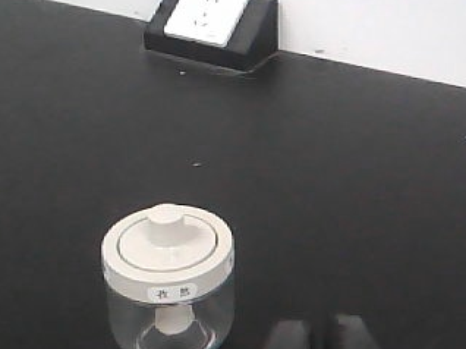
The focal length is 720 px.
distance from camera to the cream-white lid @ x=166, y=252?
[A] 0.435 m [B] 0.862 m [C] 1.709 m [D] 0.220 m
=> [A] 0.435 m
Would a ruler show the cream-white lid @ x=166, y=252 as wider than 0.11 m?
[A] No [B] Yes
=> [A] No
